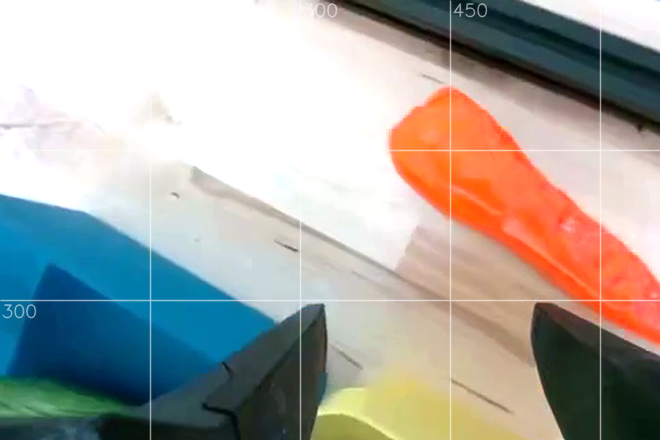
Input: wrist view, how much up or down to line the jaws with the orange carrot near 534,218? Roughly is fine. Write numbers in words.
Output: up: one centimetre
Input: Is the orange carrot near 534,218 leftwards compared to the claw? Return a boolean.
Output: false
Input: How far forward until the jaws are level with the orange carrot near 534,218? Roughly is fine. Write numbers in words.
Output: six centimetres
